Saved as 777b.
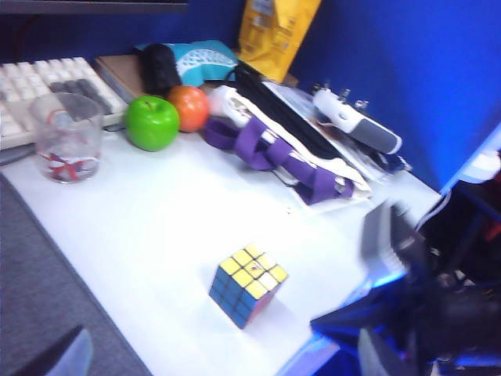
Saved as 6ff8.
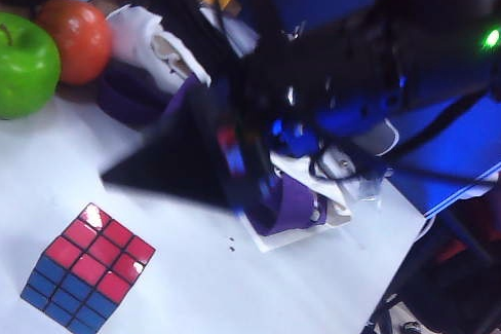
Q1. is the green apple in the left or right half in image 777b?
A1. left

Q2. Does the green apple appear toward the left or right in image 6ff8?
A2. left

